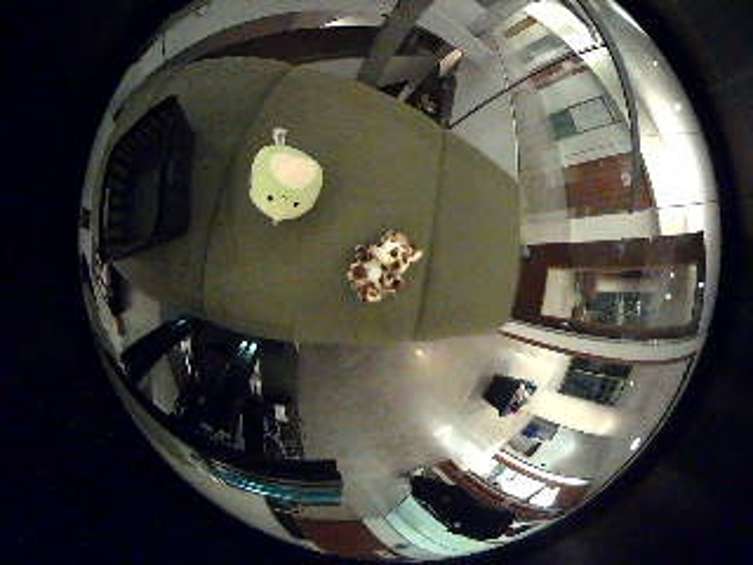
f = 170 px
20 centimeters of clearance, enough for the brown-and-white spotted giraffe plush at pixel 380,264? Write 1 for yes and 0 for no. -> 1
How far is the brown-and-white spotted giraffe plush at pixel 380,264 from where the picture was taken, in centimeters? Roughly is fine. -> 37 centimeters
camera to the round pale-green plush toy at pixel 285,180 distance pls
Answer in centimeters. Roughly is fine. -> 24 centimeters
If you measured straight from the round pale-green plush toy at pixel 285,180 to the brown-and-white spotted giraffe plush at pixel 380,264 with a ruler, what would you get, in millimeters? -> 241 millimeters
